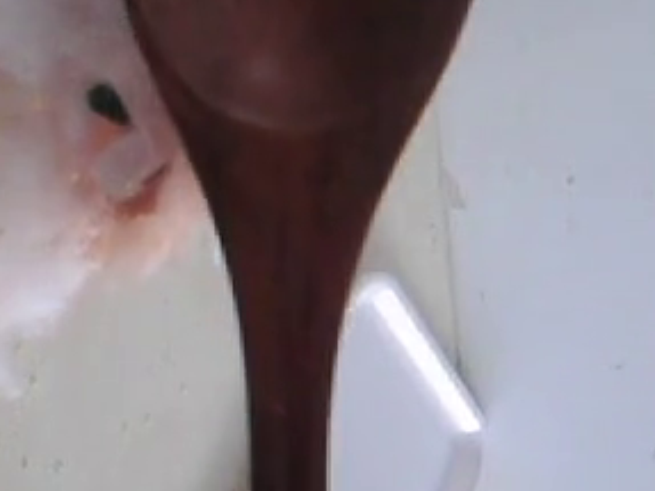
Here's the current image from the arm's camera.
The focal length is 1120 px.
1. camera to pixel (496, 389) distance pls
Looks like 60.4 centimetres.
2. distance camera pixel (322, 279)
Maybe 10.0 centimetres.
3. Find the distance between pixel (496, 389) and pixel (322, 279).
51.8 centimetres
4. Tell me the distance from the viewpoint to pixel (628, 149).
That's 50.7 centimetres.
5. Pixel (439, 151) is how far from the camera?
I'd estimate 56.3 centimetres.
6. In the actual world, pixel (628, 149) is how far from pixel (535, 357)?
Looks like 12.6 centimetres.
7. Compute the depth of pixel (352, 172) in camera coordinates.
10.0 centimetres from the camera.
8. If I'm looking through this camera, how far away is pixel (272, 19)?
9.8 centimetres from the camera.
